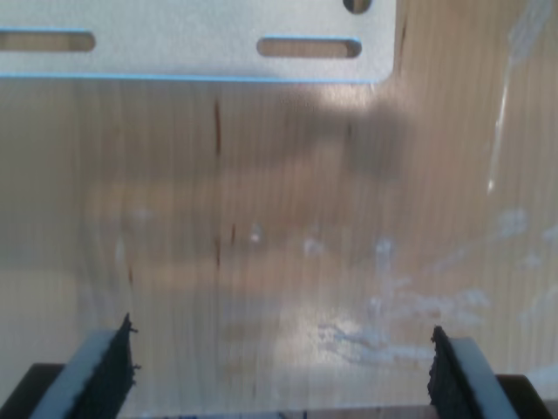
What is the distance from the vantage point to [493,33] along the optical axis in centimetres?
15.8

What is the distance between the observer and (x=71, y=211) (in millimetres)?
156

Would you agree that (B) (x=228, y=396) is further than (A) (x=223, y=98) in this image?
Yes

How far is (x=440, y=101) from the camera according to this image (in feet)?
0.530

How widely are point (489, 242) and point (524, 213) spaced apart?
0.047ft

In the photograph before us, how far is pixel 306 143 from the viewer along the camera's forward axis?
15.9cm

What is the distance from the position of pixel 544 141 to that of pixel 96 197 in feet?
0.454

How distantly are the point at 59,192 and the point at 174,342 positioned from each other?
0.191 ft

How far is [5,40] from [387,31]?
0.102 meters

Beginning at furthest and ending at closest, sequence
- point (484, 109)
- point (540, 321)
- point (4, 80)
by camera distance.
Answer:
point (540, 321) → point (484, 109) → point (4, 80)

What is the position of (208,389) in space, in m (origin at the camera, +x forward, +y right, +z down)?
(0.175, -0.025, 0.060)

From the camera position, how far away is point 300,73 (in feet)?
0.487

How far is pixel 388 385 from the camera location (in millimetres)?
184

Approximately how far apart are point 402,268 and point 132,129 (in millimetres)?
94

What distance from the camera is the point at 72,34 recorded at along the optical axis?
0.140 metres

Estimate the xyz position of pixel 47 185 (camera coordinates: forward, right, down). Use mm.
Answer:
(153, -68, -6)

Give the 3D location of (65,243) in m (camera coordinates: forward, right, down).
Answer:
(0.158, -0.065, 0.011)

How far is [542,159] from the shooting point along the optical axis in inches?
6.69

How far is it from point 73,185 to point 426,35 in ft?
0.364

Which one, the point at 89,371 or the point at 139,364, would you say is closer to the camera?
the point at 89,371

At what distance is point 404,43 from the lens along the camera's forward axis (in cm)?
15.5

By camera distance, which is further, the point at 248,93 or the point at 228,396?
the point at 228,396

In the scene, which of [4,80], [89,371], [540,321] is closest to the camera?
[89,371]
